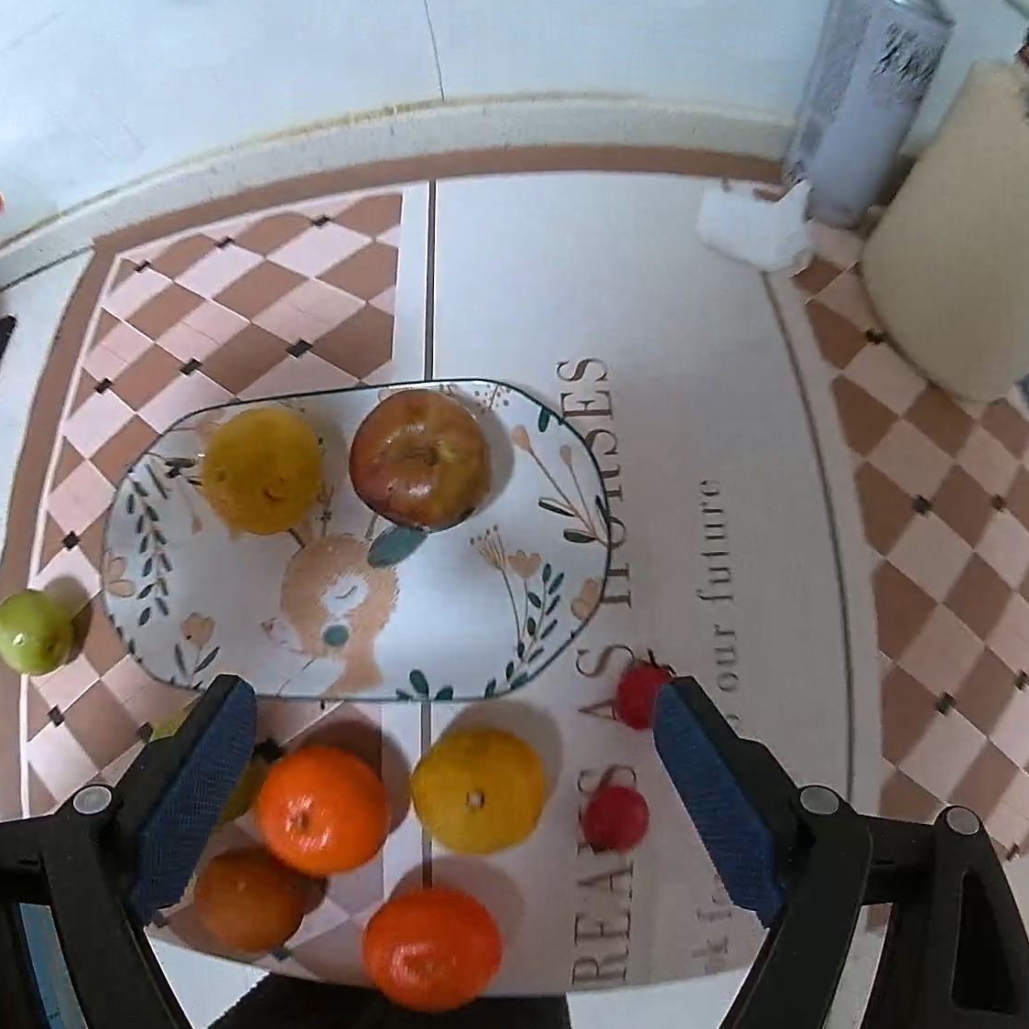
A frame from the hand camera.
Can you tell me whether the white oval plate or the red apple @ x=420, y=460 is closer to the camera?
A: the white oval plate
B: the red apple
B
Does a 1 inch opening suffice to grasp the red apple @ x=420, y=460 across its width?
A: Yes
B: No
B
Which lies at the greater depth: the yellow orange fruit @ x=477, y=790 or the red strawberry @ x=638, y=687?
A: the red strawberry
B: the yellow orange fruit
A
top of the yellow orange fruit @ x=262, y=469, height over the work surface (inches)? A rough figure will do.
3 inches
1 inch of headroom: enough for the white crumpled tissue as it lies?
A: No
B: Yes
A
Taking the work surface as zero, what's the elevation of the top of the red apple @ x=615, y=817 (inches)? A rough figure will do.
1 inch
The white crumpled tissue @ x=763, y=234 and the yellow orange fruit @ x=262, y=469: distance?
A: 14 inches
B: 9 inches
A
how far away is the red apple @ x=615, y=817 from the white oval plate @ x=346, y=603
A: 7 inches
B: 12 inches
A
